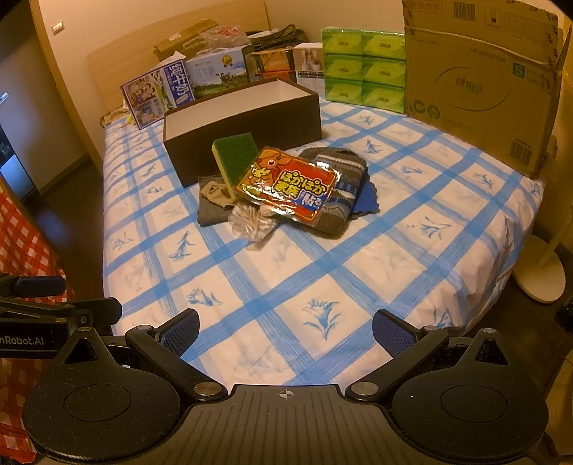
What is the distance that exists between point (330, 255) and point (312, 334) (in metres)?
0.122

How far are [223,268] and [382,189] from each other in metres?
0.302

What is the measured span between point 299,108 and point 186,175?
0.927 ft

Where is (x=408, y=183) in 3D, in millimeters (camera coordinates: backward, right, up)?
(-450, 226, 119)

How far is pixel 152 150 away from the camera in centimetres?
73.4

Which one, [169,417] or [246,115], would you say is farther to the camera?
[246,115]

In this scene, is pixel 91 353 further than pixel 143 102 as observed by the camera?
No

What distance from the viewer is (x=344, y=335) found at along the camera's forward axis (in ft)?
0.954

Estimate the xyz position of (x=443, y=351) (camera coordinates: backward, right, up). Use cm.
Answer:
(-7.4, 5.3, -3.5)

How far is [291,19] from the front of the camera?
4.458ft

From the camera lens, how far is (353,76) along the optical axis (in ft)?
2.195

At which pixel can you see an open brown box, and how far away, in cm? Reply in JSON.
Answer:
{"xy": [244, 122], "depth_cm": 49.8}

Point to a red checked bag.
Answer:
(22, 236)

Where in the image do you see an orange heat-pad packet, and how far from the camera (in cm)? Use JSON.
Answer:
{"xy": [288, 186], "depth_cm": 41.3}

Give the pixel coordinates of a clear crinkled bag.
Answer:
[251, 222]

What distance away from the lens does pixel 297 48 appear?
0.720 metres

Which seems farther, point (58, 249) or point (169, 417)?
point (58, 249)

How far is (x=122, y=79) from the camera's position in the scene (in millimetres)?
1240

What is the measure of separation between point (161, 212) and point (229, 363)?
355mm

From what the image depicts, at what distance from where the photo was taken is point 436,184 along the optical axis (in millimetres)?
439

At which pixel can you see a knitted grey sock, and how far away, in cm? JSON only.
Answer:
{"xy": [340, 182], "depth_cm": 41.0}

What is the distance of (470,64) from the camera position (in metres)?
0.381
